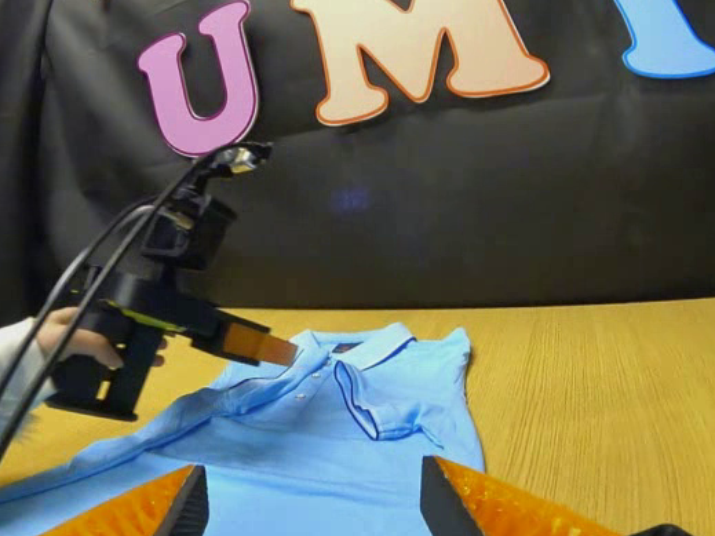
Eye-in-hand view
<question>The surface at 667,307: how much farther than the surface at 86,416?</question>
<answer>0.080 meters</answer>
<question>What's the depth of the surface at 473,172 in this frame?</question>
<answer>0.627 meters</answer>
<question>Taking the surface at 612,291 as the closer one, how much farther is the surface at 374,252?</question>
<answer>0.136 meters</answer>
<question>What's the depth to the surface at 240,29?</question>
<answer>0.655 meters</answer>
